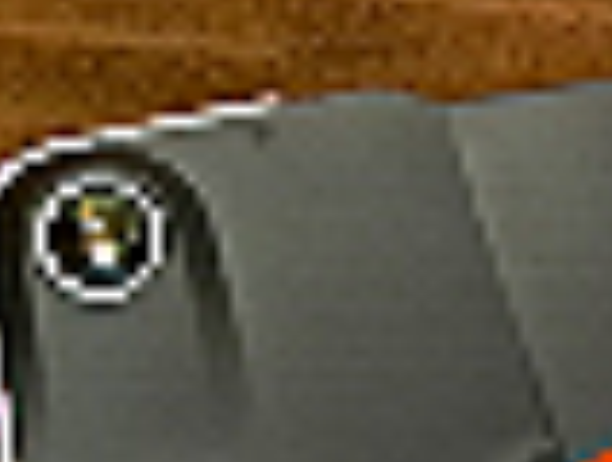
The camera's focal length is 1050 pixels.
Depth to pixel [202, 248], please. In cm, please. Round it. I'd estimate 46 cm.
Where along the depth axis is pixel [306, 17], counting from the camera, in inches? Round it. Somewhere near 26 in.
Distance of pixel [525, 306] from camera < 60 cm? Yes
